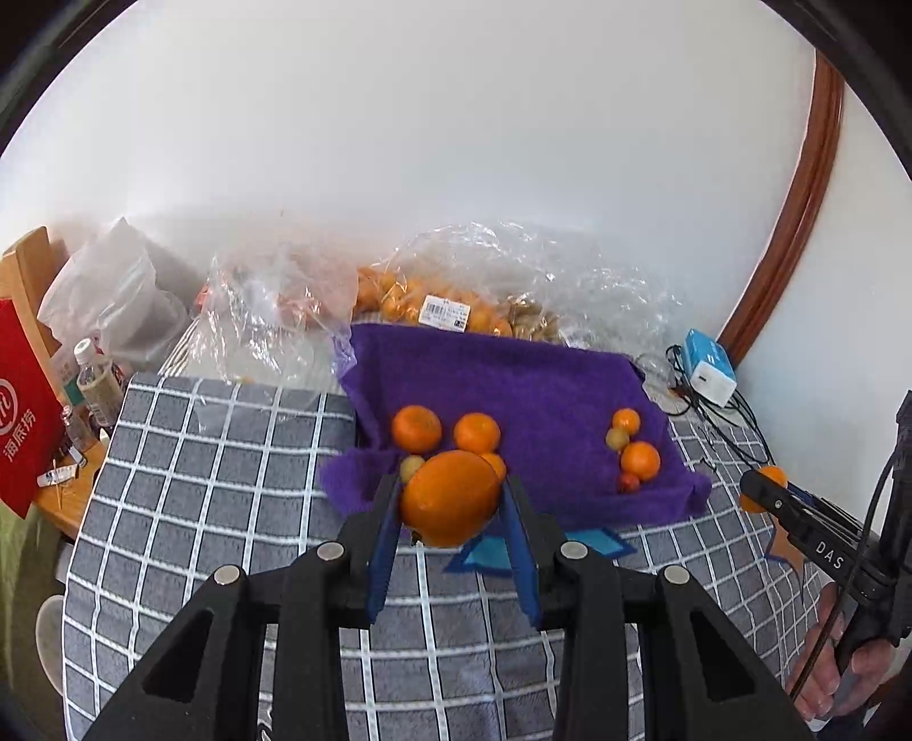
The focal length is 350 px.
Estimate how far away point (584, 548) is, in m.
0.08
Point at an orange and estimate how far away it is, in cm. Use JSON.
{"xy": [451, 497], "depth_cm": 10.4}
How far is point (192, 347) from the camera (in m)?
0.27
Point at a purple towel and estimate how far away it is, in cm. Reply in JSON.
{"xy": [552, 399], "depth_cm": 37.8}
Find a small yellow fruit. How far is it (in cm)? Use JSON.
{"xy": [615, 438], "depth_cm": 33.3}
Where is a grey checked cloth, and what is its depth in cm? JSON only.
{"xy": [451, 659], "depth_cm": 18.2}
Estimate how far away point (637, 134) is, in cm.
34.7
